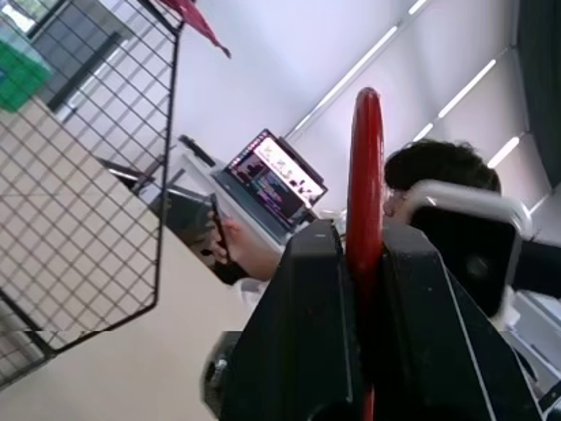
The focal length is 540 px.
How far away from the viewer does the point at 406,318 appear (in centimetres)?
6.5

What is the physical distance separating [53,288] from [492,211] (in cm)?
34.3

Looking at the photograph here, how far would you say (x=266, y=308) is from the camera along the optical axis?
7.4cm

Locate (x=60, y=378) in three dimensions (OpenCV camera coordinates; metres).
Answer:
(-0.138, 0.105, 0.344)

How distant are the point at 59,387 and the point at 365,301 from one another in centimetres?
31.4

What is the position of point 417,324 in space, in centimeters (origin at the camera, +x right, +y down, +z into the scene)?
(1.6, 1.4, 6.4)

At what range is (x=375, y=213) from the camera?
78 mm

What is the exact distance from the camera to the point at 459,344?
63 mm

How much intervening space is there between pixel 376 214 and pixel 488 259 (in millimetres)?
124

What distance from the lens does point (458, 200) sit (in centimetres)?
19.2

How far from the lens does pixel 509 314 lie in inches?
7.42

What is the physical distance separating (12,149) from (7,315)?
0.862 feet

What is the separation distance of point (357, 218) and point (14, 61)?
1.919 feet

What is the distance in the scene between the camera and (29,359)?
1.111 ft

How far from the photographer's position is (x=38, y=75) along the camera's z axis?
59.2 cm

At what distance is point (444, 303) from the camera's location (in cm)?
6.7

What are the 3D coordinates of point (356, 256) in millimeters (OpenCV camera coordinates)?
(11, 7, 76)

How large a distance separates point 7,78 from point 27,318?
12.75 inches
